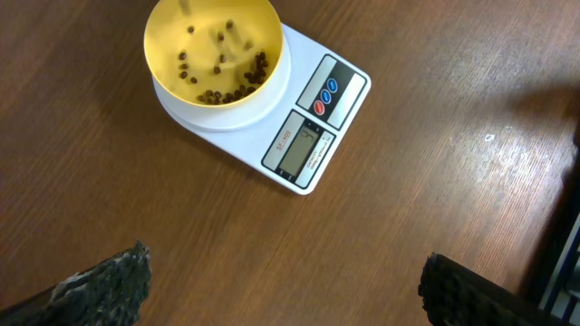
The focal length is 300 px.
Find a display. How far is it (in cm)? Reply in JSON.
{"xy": [306, 137], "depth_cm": 31.2}
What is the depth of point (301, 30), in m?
0.347
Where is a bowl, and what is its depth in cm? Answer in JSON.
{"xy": [214, 39], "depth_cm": 29.9}
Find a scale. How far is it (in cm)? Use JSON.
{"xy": [281, 132], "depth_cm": 30.9}
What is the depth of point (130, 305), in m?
0.085
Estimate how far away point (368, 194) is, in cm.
32.6
